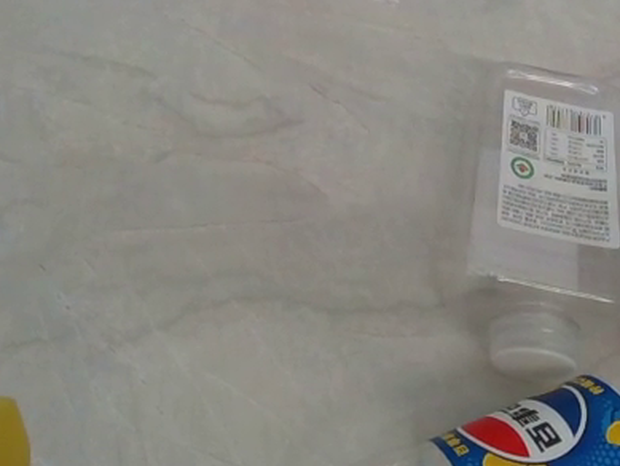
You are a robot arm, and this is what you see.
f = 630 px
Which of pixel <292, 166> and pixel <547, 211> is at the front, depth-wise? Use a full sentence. Comparing pixel <292, 166> and pixel <547, 211>, the smaller distance from the camera belongs to pixel <547, 211>.
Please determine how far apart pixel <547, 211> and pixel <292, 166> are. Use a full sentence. Measured point to point, pixel <547, 211> and pixel <292, 166> are 144 mm apart.
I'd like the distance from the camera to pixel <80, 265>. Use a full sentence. The distance from the camera to pixel <80, 265> is 331 mm.
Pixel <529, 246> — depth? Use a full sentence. Seen from the camera, pixel <529, 246> lies at a depth of 287 mm.
